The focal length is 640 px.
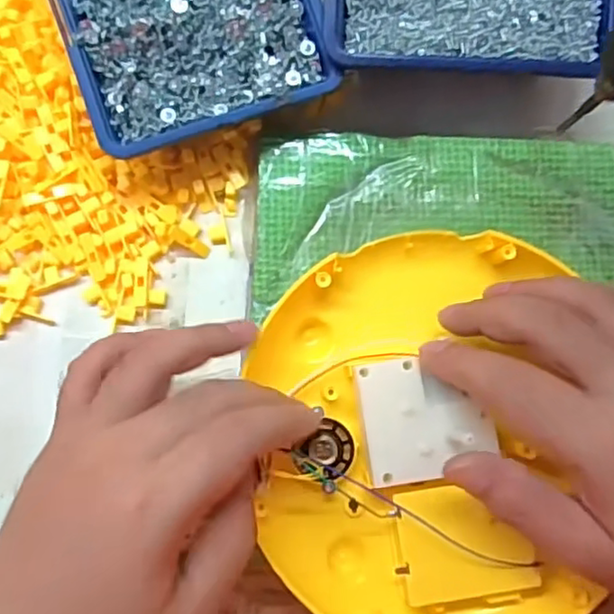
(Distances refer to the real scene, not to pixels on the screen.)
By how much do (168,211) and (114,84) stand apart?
0.067 m

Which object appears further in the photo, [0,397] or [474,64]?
[0,397]

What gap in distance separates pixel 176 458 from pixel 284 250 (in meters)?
0.128

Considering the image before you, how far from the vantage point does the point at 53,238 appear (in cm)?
32.6

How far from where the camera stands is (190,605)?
0.796 ft

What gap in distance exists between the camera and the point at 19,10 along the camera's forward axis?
1.092 ft

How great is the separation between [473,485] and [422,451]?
0.037 m

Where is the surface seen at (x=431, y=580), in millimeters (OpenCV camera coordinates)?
(55, 121, 293)

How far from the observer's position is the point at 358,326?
1.051 ft

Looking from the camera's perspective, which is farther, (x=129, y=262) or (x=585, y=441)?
(x=129, y=262)

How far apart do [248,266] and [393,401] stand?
0.349 feet

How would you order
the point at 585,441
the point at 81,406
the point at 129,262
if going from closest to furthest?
the point at 585,441
the point at 81,406
the point at 129,262

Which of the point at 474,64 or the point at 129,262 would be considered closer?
the point at 474,64

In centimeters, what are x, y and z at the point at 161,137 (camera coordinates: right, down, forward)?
(-6.9, -8.1, 30.2)

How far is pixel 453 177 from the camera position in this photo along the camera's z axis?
32.9 cm

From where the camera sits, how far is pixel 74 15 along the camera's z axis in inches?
11.52

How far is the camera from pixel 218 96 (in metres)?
0.309

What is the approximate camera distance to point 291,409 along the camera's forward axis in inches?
10.43

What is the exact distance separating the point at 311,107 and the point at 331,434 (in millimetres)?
170

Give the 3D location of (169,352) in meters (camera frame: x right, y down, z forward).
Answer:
(-0.055, 0.018, 0.260)

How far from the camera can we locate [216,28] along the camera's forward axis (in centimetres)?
30.4

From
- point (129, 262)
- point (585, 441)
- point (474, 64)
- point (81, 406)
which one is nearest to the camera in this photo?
point (585, 441)

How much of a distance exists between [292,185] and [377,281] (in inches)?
2.58
